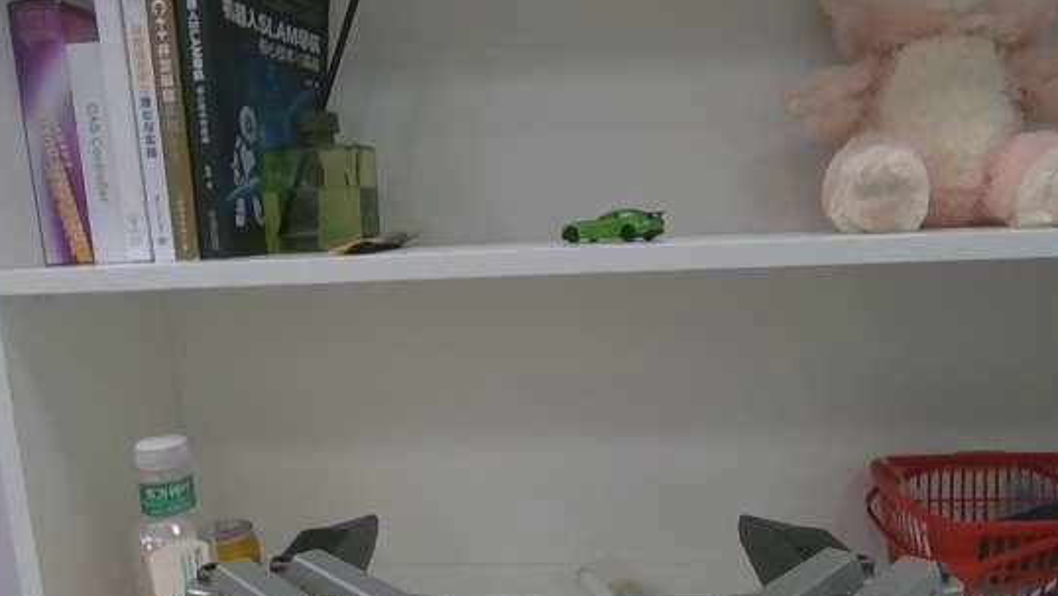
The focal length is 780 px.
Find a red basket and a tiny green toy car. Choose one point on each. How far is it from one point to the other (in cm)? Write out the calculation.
Red basket: pixel (990, 530), depth ≈ 60.2 cm
Tiny green toy car: pixel (612, 225), depth ≈ 58.7 cm
Offset in the image plane ≈ 38.0 cm
Depth offset = 60.2 − 58.7 = 1.5 cm
Distance = √(offset in the image plane² + depth offset²) = √(38.0² + 1.5²) = 38.0 cm
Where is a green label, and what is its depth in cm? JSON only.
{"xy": [168, 498], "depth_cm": 61.1}
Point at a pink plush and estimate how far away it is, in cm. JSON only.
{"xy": [962, 67], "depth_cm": 60.1}
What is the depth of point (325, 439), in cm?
82.5
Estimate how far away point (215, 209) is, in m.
0.598
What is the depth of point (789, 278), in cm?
75.7
